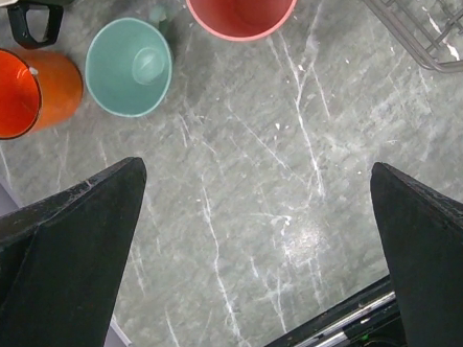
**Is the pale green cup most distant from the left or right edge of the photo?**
right

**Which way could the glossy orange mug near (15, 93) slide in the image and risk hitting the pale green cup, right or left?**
right

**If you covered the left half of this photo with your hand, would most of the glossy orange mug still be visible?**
no

